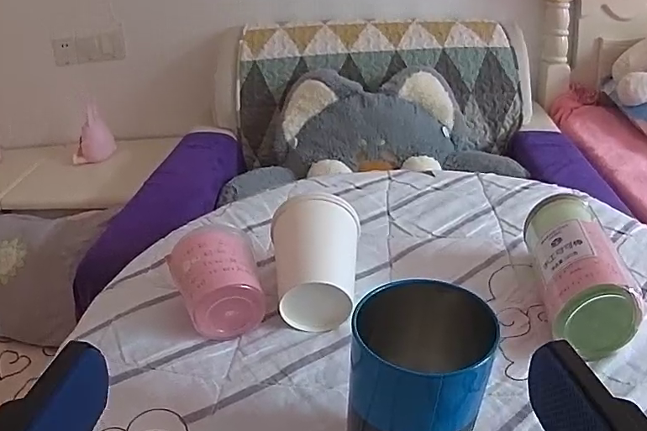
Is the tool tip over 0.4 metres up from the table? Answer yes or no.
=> No
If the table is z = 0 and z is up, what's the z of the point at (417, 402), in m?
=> 0.086 metres
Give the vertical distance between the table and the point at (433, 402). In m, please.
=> 0.087 metres
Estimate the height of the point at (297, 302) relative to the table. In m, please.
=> 0.026 metres
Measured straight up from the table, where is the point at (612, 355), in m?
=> 0.000 metres
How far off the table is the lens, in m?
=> 0.249 metres
